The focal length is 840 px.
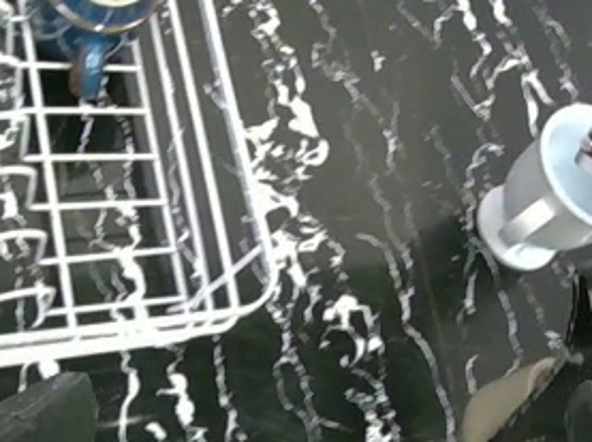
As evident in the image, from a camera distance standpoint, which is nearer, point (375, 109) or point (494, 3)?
point (375, 109)

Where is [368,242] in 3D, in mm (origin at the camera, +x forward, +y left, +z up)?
(549, -48, -15)

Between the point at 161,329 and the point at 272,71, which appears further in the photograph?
the point at 272,71

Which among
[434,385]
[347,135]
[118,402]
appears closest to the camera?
[118,402]

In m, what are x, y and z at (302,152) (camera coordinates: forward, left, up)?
(0.560, -0.005, 0.044)

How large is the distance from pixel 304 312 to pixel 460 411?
0.389 feet

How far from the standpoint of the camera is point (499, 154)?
0.618 metres

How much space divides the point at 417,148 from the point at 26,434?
499 mm

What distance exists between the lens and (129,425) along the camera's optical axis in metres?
0.448

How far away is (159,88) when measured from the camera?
0.543 meters

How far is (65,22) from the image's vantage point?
45.8 cm

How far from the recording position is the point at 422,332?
1.751 ft

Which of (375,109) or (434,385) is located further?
(375,109)

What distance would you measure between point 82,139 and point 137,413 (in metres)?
0.168

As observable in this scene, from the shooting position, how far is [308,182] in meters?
0.553

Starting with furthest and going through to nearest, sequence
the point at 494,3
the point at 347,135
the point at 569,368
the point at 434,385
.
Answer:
the point at 494,3
the point at 347,135
the point at 434,385
the point at 569,368

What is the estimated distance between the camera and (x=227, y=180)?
53.3 cm

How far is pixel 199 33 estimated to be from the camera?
0.574m

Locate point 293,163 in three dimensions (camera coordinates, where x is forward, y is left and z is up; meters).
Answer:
(0.555, 0.001, 0.037)

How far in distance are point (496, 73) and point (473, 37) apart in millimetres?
34

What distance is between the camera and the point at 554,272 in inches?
23.28

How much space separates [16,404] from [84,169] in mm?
389

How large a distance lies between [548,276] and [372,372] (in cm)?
16.3
